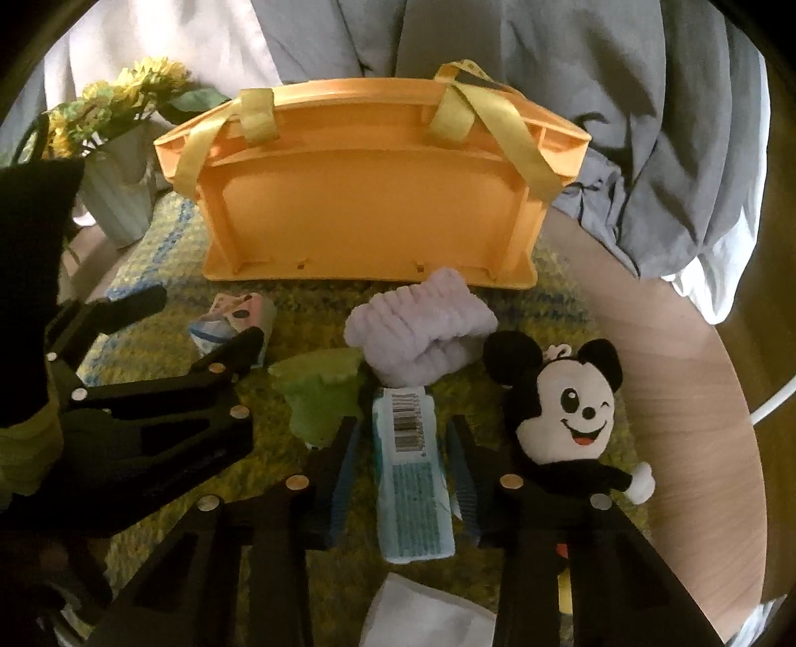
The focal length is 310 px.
In which direction, left or right, would the mouse plush travel across the frame if it were brought toward the middle? left
From the viewpoint of someone looking back toward the camera, is the mouse plush on their right or left? left
